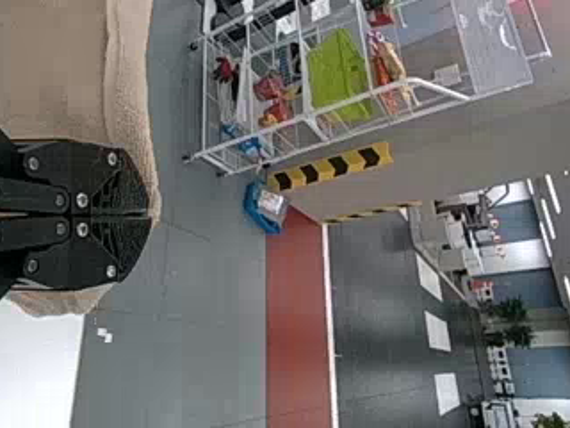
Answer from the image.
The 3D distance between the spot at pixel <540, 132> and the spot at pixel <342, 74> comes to 1.16m.
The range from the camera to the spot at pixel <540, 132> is 2.00m.
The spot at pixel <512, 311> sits 11.45m from the camera.
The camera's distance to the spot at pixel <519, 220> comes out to 10.87m.
